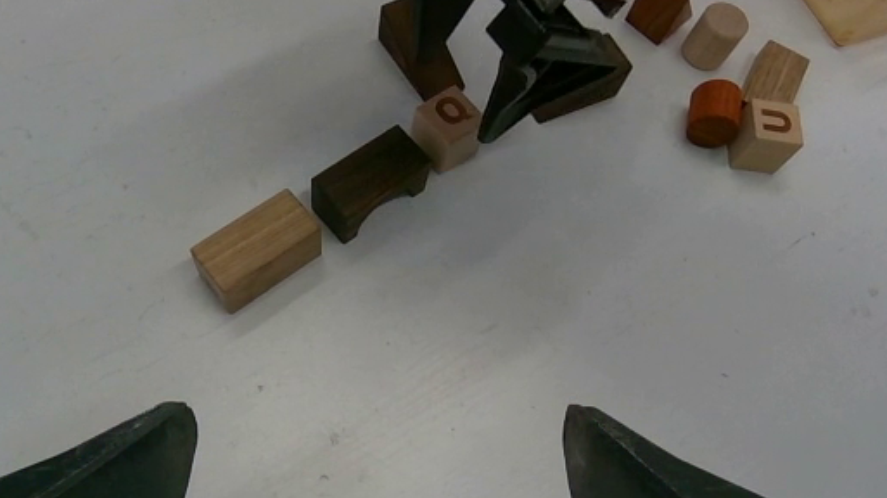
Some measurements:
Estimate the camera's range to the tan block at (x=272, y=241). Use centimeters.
33.7 cm.
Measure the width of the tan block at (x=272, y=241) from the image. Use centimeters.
3.7 cm.
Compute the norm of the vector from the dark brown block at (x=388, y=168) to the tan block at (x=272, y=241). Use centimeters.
7.4 cm.
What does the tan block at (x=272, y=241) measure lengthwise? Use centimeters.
6.1 cm.
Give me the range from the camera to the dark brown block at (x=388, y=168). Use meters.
0.360 m.
